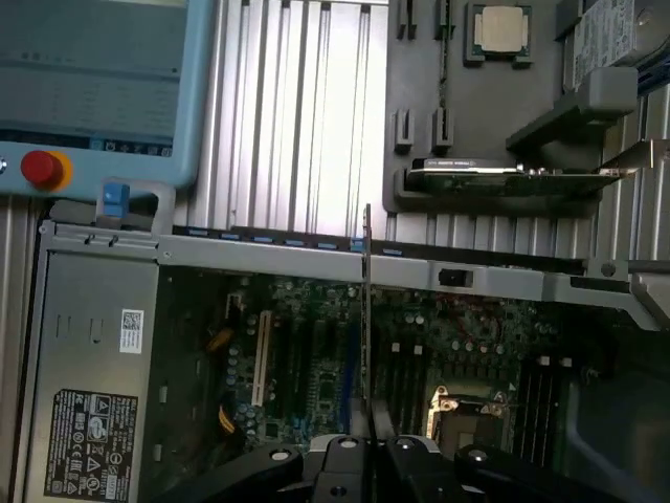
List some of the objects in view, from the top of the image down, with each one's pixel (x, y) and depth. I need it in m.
- open silver computer case: [159, 355], 0.255 m
- green computer motherboard: [241, 364], 0.387 m

